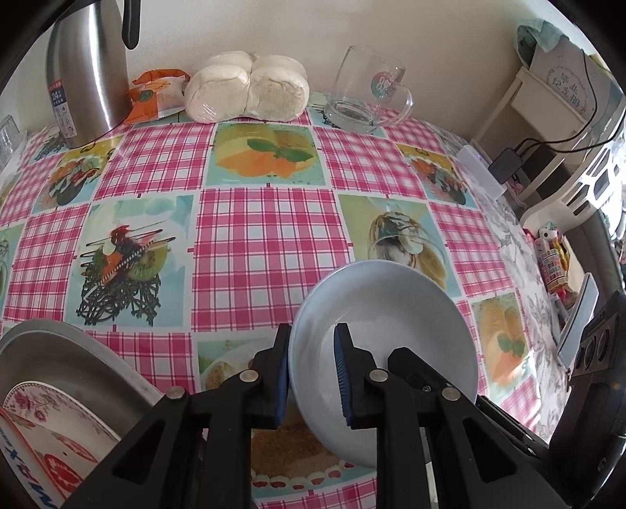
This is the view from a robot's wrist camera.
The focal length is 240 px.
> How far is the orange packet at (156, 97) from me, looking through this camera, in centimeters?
19.0 centimetres.
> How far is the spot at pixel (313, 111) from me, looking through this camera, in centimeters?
29.5 centimetres.
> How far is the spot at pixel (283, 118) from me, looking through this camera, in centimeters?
25.2 centimetres.
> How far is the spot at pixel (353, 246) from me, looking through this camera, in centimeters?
19.8 centimetres.
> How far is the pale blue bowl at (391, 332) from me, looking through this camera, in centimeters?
14.9 centimetres.
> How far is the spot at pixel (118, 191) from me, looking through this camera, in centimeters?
16.5 centimetres.
